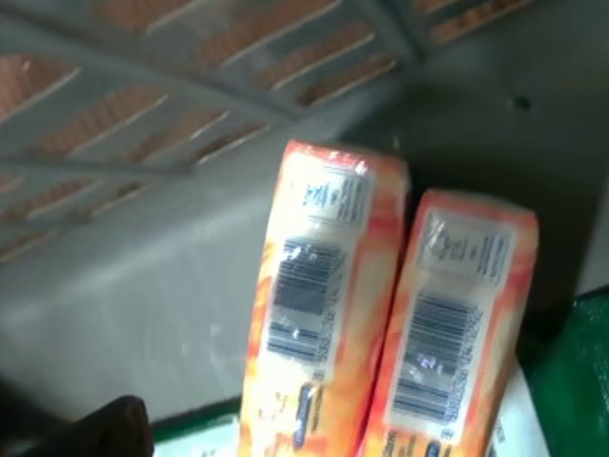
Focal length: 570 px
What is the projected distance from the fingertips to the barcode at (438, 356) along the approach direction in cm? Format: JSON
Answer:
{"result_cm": 1.8}
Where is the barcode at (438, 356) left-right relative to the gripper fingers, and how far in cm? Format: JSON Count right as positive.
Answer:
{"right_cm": 1.2}
